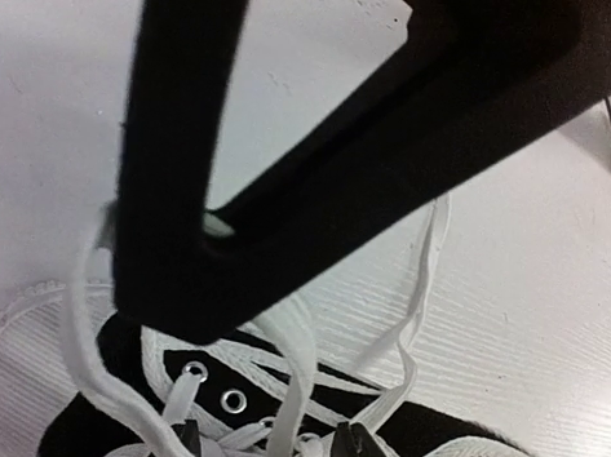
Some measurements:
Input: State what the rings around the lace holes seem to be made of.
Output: The rings appear to be made of shiny, silver-coloured metal.
Input: Tell me how far into the scene pixel (x=597, y=282) sits, measured from the camera.
Output: Relative to the camera, pixel (x=597, y=282) sits at a depth of 0.281 m.
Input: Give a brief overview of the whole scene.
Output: A black and white lace-up shoe sits at the bottom of the view on a pale surface, with its white laces loose and looping upward. A large, dark, angular frame-like part, probably belonging to the gripper, fills much of the upper view and overlaps one of the laces.
Input: Say the depth of the point at (x=194, y=173).
Output: The camera sees the point at (x=194, y=173) at a depth of 0.045 m.
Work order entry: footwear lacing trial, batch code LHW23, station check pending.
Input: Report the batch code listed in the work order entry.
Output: The batch code listed is LHW23.
Input: what is distance of pixel (x=438, y=269) to the camera
Output: In this image, the depth of pixel (x=438, y=269) is roughly 0.240 m.
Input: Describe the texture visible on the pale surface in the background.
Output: The pale surface has fine, roughly parallel lines running across it.
Input: distance camera pixel (x=94, y=10)
Output: In this image, the depth of pixel (x=94, y=10) is roughly 0.249 m.
